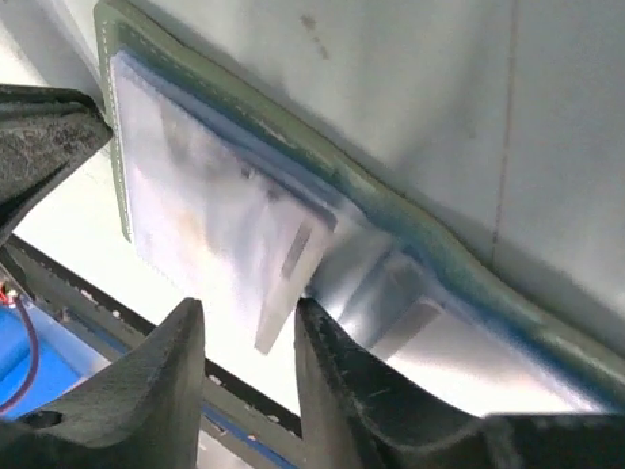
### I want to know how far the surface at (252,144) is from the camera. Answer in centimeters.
Approximately 11.1 centimeters.

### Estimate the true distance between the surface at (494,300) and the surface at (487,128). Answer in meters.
Roughly 0.033 meters in a straight line.

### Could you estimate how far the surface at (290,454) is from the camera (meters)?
0.291 meters or so.

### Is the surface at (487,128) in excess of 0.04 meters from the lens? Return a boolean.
True

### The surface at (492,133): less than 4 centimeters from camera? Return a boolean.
False

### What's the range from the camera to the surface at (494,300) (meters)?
I'd say 0.102 meters.

